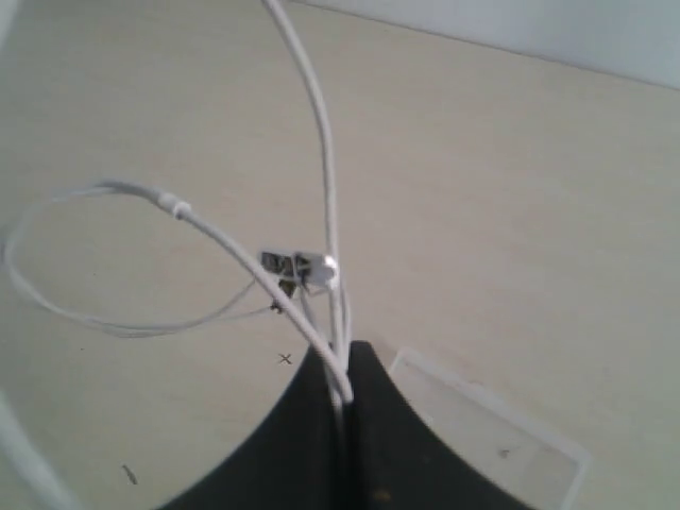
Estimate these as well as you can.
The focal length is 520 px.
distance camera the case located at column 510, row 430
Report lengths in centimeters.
29.5 cm
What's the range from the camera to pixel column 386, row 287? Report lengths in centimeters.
36.1 cm
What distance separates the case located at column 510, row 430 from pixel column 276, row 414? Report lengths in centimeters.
24.9 cm
